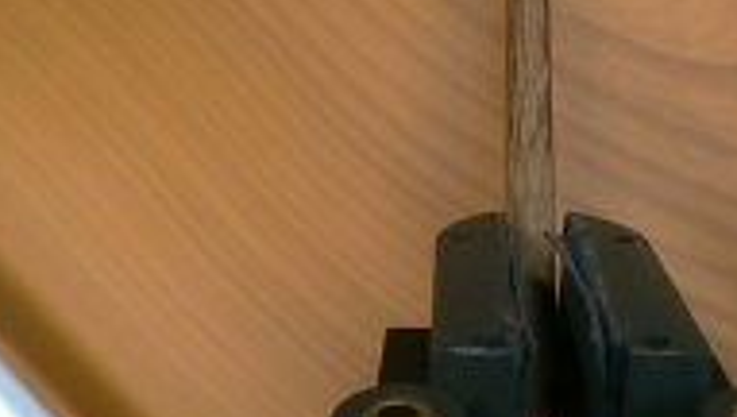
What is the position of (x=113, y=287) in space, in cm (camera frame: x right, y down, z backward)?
(-4.2, 1.3, -14.3)

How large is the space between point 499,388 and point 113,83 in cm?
10.4

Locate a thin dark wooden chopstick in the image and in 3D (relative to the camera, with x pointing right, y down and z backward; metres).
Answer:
(530, 40), at (0.022, -0.023, -0.115)

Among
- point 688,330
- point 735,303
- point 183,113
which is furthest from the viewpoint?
point 183,113

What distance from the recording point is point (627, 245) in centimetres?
9.4

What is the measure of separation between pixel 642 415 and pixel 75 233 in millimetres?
105

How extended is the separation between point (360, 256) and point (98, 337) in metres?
0.044

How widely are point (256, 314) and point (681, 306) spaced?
0.253ft

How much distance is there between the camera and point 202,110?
15.2 centimetres

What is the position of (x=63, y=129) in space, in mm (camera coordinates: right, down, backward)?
(-52, -13, -153)

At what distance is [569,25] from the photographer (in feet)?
0.490

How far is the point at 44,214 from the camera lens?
0.487ft

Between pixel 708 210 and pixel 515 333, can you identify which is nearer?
pixel 515 333

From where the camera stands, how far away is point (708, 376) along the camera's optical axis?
0.073 metres

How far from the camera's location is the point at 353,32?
0.153 meters

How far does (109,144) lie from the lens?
0.497ft

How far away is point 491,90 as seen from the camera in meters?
0.147
